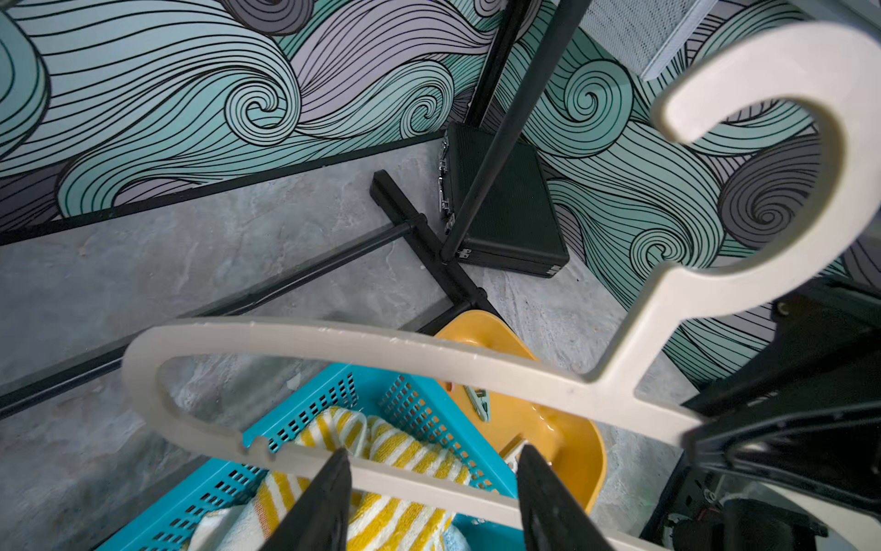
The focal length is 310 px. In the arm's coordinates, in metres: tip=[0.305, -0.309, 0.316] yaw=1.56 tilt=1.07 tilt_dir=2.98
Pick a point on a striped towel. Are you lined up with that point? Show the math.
Striped towel: pixel (390, 523)
Going straight down, the gripper lands at: (390, 476)
Offset right in the image ≈ 0.012 m
Offset up in the image ≈ -0.024 m
Image right, in the arm's axes = (cos(yaw), sin(yaw)) = (cos(1.56), sin(1.56)) = (0.011, 1.000)
Image up, in the arm's axes = (-sin(yaw), cos(yaw)) = (-1.000, 0.011)
Move = offset right × image right + offset up × image up = 0.012 × (0.011, 1.000) + (-0.024) × (-1.000, 0.011) = (0.024, 0.012) m
Target = tip + move = (0.305, -0.309) + (0.024, 0.012) = (0.329, -0.297) m
Distance to move = √(0.024² + 0.012²) = 0.027 m
Lined up (within 0.02 m)? 0.027 ≥ 0.02, so no
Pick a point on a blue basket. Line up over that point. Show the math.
Blue basket: pixel (405, 398)
Going straight down, the gripper lands at: (390, 476)
Offset right in the image ≈ 0.031 m
Offset up in the image ≈ 0.075 m
Image right, in the arm's axes = (cos(yaw), sin(yaw)) = (cos(1.56), sin(1.56)) = (0.011, 1.000)
Image up, in the arm's axes = (-sin(yaw), cos(yaw)) = (-1.000, 0.011)
Move = offset right × image right + offset up × image up = 0.031 × (0.011, 1.000) + 0.075 × (-1.000, 0.011) = (-0.075, 0.032) m
Target = tip + move = (0.305, -0.309) + (-0.075, 0.032) = (0.230, -0.277) m
Distance to move = √((-0.075)² + 0.032²) = 0.082 m
Lined up to begin with (within 0.02 m)? 0.082 ≥ 0.02, so no
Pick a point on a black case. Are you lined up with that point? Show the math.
Black case: pixel (512, 239)
Going straight down, the gripper lands at: (390, 476)
Offset right in the image ≈ 0.199 m
Offset up in the image ≈ 0.323 m
Image right, in the arm's axes = (cos(yaw), sin(yaw)) = (cos(1.56), sin(1.56)) = (0.011, 1.000)
Image up, in the arm's axes = (-sin(yaw), cos(yaw)) = (-1.000, 0.011)
Move = offset right × image right + offset up × image up = 0.199 × (0.011, 1.000) + 0.323 × (-1.000, 0.011) = (-0.321, 0.203) m
Target = tip + move = (0.305, -0.309) + (-0.321, 0.203) = (-0.016, -0.106) m
Distance to move = √((-0.321)² + 0.203²) = 0.380 m
Lined up (within 0.02 m)? 0.380 ≥ 0.02, so no
